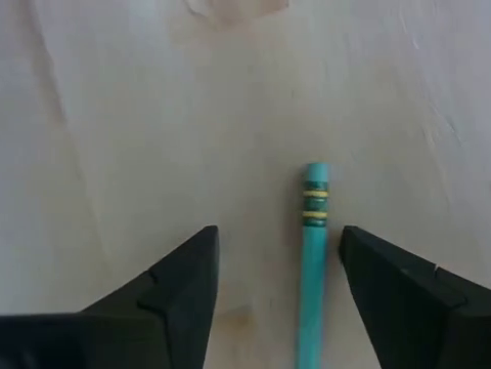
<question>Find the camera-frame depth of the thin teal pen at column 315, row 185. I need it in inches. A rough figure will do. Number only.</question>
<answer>4</answer>
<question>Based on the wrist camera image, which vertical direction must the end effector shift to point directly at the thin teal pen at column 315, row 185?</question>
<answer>up</answer>
